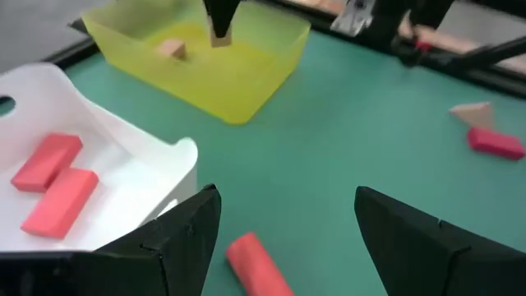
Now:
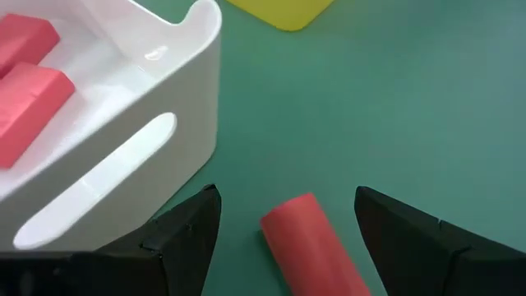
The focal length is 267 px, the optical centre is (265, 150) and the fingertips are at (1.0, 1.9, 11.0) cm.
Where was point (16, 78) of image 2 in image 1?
[63, 180]
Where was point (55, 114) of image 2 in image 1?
[88, 199]
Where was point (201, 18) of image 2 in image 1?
[188, 148]
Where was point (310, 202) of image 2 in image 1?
[253, 238]
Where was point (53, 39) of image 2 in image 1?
[79, 146]
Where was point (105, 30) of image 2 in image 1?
[116, 139]
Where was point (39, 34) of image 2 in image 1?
[72, 145]
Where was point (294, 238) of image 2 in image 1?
[245, 259]
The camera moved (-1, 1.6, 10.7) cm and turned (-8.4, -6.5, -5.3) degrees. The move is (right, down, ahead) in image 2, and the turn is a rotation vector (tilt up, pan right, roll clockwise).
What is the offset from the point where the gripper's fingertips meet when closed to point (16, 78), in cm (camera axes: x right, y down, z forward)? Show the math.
Same point in image 1: (63, 180)
Lens distortion: small
With the camera's turn undone = (63, 180) rotated by (8.4, 6.5, 5.3) degrees = (107, 124)
Parallax in x = 107 − 16 = 91 px
Pixels from centre = 107 − 265 = -158 px
Depth = (focal length × move right − pixels from centre × move ahead) / parallax = (267 × (-1) − (-158) × 10.7) / 91 = (-267 − (-1690.6)) / 91 = 1423.6 / 91 = 15.6 cm
Right of the camera ≈ -14.8 cm
Down from the camera ≈ -4.3 cm
Offset = (right, down, depth) − fingertips = (-14.8, -4.3, 15.6) − (1.0, 1.9, 11.0) = (-15.8, -6.2, 4.6) cm
Is that point where the fingertips would close? no
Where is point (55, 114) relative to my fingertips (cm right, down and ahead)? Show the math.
Same point in image 1: (88, 199)
Lens distortion: small
With the camera's turn undone = (88, 199) rotated by (8.4, 6.5, 5.3) degrees = (129, 144)
Parallax in x = 129 − 55 = 74 px
Pixels from centre = 129 − 265 = -136 px
Depth = (focal length × move right − pixels from centre × move ahead) / parallax = (267 × (-1) − (-136) × 10.7) / 74 = (-267 − (-1455.2)) / 74 = 1188.2 / 74 = 16.1 cm
Right of the camera = (x − centre x) × depth / focal length = (55 − 265) × 16.1 / 267 = -12.7 cm
Down from the camera = (y − centre y) × depth / focal length = (114 − 150) × 16.1 / 267 = -2.2 cm
Offset = (right, down, depth) − fingertips = (-12.7, -2.2, 16.1) − (1.0, 1.9, 11.0) = (-13.7, -4.1, 5.1) cm
Is that point where the fingertips would close? no
